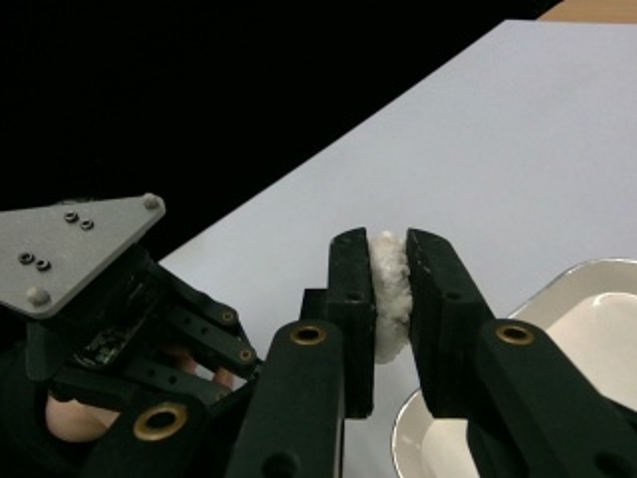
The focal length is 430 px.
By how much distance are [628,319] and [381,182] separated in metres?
0.238

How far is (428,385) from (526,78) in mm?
401

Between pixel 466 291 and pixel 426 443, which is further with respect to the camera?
pixel 426 443

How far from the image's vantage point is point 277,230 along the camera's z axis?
1.406ft

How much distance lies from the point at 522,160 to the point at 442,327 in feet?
0.938

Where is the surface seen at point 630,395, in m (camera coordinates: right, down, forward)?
(0.133, 0.067, 0.174)

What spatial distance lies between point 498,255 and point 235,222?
302 millimetres

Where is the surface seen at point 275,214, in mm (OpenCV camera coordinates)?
(-43, -26, 455)

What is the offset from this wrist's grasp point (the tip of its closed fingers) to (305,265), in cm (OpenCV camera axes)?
(-2.7, 1.6, 25.0)

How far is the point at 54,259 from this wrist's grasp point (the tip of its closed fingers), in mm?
114

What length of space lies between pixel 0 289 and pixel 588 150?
1.094 ft

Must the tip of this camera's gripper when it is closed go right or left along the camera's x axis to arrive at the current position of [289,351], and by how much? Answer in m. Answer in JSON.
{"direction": "left", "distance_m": 0.021}

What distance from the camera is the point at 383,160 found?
421 millimetres

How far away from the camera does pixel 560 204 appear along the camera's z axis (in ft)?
0.881

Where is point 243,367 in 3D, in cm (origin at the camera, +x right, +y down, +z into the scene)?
(-3.3, 5.7, 19.5)

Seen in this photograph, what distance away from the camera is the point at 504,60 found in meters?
0.442

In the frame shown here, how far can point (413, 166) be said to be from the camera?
1.271 ft

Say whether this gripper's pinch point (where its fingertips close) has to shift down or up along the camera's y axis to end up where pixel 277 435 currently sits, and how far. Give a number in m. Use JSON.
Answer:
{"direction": "down", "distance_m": 0.016}

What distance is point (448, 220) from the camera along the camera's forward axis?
1.027 feet

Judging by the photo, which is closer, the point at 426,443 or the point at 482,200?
the point at 426,443

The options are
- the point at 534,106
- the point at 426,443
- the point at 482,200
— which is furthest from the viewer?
the point at 534,106

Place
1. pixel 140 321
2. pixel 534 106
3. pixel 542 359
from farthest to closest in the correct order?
pixel 534 106
pixel 140 321
pixel 542 359

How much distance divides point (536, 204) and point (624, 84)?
13.9 cm

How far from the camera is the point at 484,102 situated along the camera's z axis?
15.82 inches

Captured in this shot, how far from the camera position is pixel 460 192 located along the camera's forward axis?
32.8 cm

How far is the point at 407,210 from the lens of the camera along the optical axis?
0.347 metres
